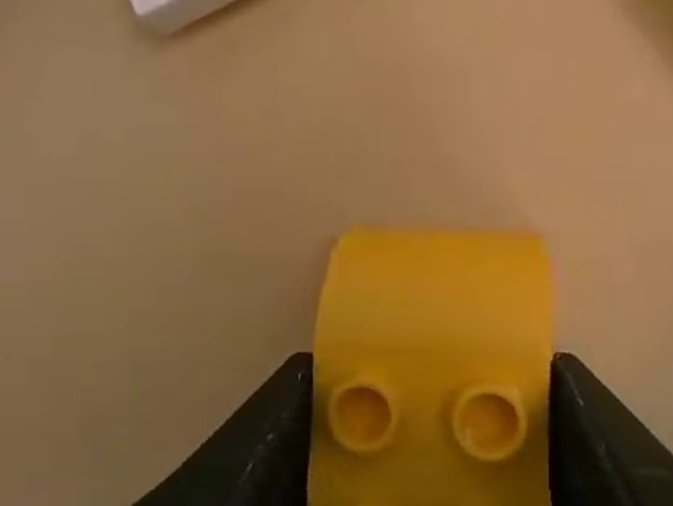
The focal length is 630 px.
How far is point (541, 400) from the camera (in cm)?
8.1
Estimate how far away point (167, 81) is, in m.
0.113
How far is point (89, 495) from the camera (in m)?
0.106
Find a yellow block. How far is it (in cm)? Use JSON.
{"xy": [433, 348], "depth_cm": 8.3}
